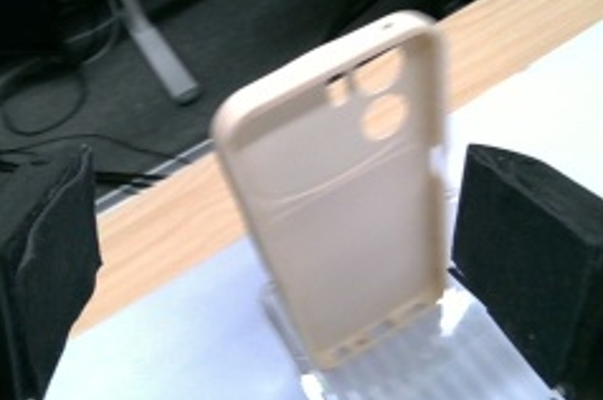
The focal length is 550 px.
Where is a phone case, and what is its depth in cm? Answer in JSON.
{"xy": [328, 132], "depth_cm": 19.0}
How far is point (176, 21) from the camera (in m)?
1.658
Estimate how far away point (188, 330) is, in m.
0.310
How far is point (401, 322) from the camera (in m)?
0.282
